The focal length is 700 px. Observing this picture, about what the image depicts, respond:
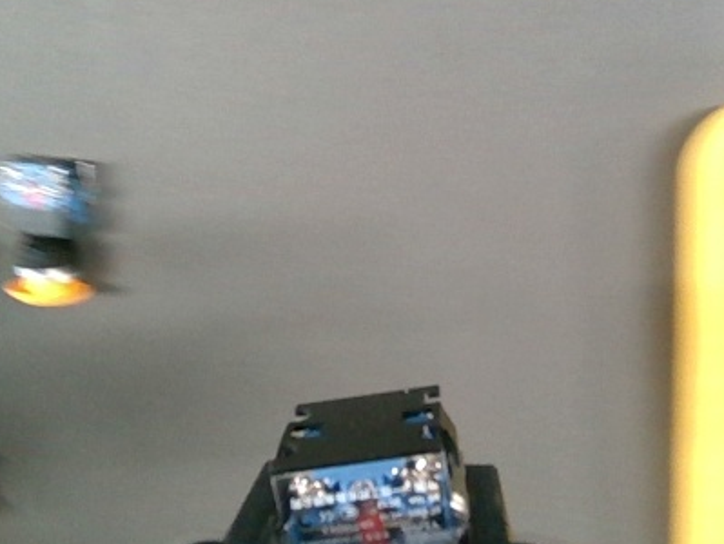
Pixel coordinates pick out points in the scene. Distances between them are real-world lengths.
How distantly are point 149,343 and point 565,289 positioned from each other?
248 mm

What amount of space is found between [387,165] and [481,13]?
0.303 feet

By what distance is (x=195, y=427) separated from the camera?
1.467 feet

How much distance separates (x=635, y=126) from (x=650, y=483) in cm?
21.8

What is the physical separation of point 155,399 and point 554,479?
0.252 m

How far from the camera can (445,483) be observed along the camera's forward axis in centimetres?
13.0

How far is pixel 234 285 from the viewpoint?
1.361 ft

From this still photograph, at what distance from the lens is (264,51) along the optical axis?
0.372m

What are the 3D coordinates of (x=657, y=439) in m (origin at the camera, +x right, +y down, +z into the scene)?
(0.178, 0.101, 0.410)

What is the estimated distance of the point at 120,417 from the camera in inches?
17.78

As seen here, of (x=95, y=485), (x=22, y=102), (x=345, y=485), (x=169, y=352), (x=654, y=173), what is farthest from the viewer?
(x=95, y=485)

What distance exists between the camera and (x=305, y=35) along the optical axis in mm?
366

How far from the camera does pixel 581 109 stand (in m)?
0.359

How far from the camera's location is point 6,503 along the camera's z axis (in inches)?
19.05

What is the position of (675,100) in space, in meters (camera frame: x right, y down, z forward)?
(0.162, -0.089, 0.351)

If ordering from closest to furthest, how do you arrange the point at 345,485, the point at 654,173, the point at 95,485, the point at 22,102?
the point at 345,485 < the point at 654,173 < the point at 22,102 < the point at 95,485

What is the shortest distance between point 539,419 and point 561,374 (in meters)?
0.032

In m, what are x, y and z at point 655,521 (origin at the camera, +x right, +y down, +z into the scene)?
(0.184, 0.156, 0.427)

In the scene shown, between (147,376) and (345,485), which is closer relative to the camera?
(345,485)

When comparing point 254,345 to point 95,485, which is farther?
point 95,485

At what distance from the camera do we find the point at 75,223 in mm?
400

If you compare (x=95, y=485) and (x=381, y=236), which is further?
(x=95, y=485)

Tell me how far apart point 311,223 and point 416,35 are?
0.383ft
